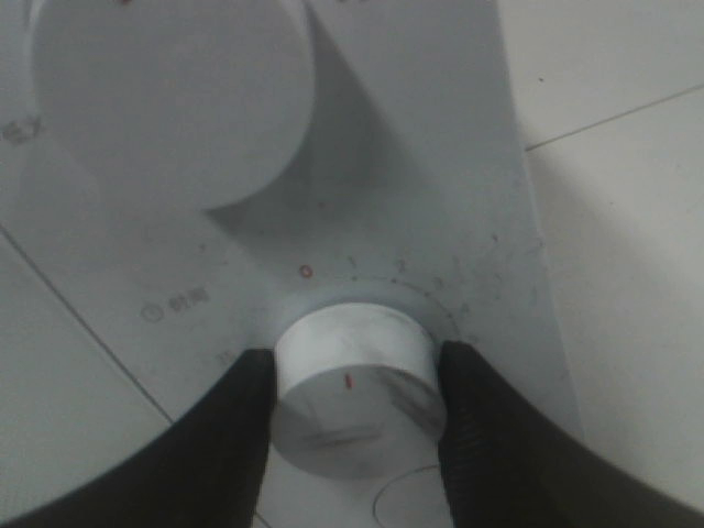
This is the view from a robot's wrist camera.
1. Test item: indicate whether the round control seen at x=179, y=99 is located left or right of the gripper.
left
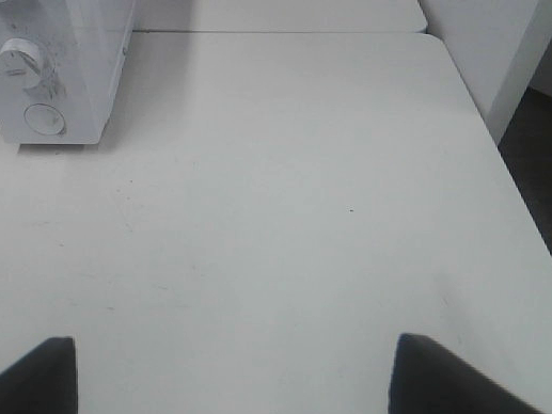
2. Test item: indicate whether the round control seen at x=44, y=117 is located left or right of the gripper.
left
